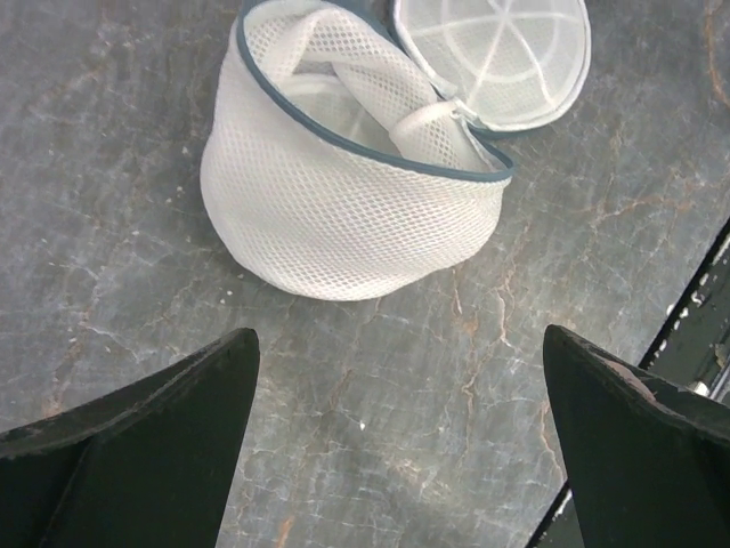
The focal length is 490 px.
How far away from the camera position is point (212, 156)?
26.1 cm

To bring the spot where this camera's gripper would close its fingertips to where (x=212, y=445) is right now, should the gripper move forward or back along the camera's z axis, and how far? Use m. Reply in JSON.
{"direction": "back", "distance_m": 0.034}

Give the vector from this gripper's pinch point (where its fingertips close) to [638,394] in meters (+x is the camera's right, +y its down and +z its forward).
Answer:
(0.041, 0.003, -0.061)

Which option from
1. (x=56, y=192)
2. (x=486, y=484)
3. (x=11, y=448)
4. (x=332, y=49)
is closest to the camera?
(x=11, y=448)

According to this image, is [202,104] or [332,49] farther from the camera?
[202,104]

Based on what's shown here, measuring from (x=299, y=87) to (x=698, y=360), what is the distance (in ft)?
1.248

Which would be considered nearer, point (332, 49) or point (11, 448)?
point (11, 448)

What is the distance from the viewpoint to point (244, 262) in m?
0.303

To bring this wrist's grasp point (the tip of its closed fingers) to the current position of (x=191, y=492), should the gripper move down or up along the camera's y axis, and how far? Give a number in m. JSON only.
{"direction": "down", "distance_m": 0.026}

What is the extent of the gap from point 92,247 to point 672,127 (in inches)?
17.55

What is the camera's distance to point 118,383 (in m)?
0.337

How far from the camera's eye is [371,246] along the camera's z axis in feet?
0.870

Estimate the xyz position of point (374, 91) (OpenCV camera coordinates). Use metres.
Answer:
(0.007, -0.118, 0.321)

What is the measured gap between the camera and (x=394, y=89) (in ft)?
1.035

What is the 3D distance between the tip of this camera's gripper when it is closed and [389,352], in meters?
0.212

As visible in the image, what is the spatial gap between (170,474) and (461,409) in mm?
296

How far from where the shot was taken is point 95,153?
0.338 m

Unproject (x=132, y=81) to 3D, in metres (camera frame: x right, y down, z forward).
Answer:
(-0.154, -0.128, 0.341)

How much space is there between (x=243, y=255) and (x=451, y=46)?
0.208 m

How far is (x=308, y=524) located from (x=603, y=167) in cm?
34.9

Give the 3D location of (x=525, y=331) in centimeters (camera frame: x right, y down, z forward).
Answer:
(12.3, 4.4, 36.9)

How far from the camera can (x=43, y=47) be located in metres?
0.335

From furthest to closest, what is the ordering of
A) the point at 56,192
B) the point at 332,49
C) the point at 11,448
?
the point at 56,192 > the point at 332,49 > the point at 11,448

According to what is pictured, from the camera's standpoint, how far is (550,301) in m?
0.372

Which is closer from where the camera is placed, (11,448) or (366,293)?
(11,448)

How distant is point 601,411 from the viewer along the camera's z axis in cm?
10.0

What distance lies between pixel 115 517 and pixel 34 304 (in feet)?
1.011
